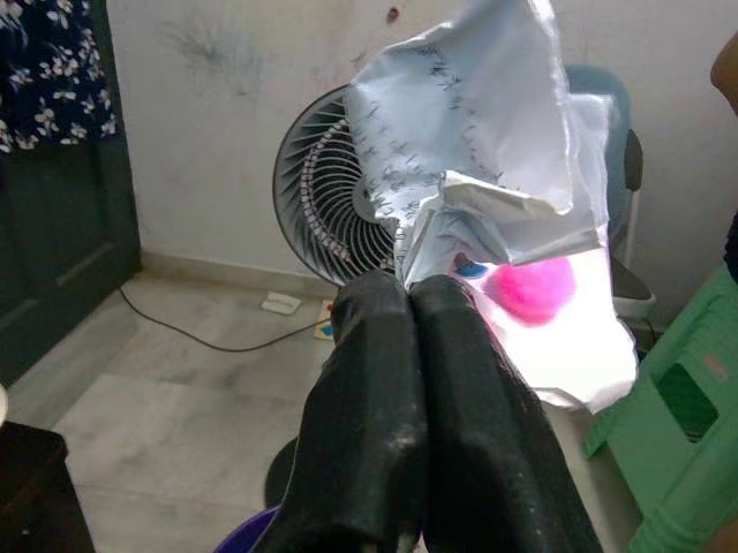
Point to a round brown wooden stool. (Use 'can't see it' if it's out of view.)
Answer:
can't see it
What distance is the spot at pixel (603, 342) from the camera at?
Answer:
123 millimeters
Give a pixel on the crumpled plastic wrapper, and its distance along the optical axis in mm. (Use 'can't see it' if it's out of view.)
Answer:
(484, 173), 120 millimeters
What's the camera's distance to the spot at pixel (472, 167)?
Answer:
124 millimeters
